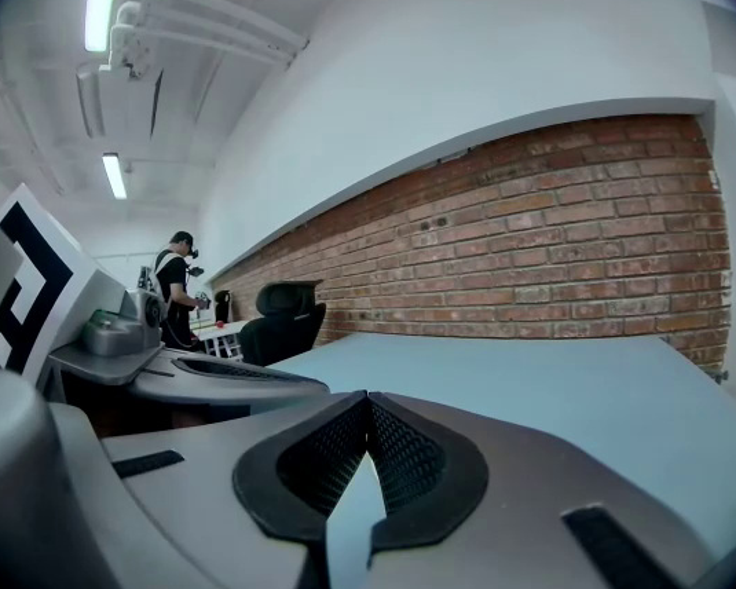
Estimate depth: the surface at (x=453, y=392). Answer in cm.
39.7 centimeters
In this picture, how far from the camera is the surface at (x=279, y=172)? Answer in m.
1.147 meters
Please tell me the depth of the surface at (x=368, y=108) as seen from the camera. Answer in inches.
26.8 inches
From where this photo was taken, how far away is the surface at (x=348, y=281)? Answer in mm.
1058 millimeters
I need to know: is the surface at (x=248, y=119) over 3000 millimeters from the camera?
no
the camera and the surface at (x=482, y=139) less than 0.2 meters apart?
no
